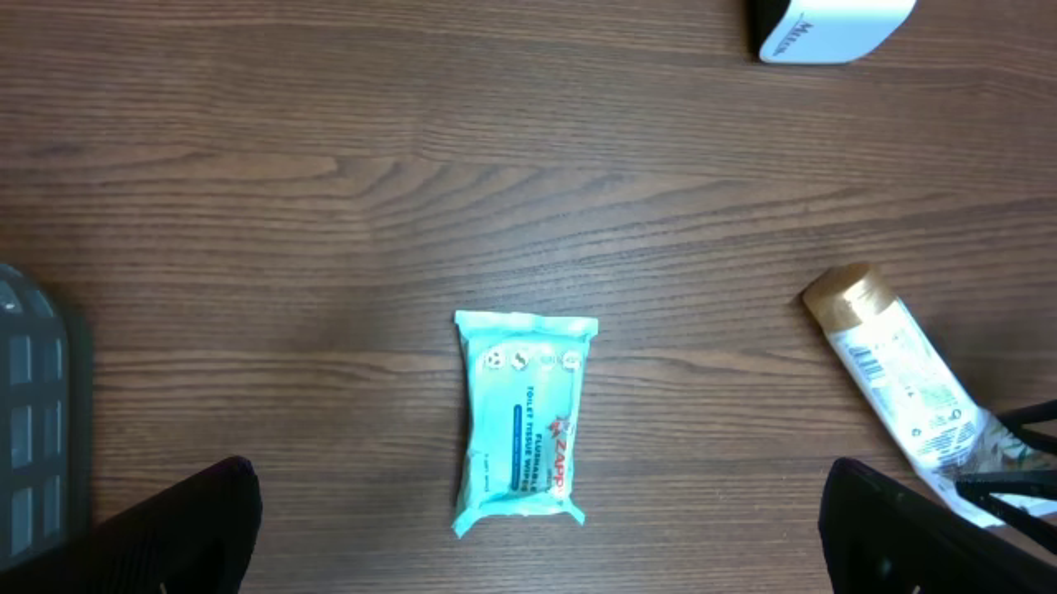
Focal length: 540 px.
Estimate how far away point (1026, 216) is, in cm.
40.9
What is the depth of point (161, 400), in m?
0.311
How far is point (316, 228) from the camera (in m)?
0.332
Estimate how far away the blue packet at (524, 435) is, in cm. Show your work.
Physical size ~ 11.8 cm
Edge pixels: (523, 514), (526, 313)
Apparent size = sqrt((526 - 523)**2 + (514 - 313)**2) = 201 px
Distance from the camera = focal length * physical size / apparent size = 540 * 11.8 / 201 = 31.7 cm
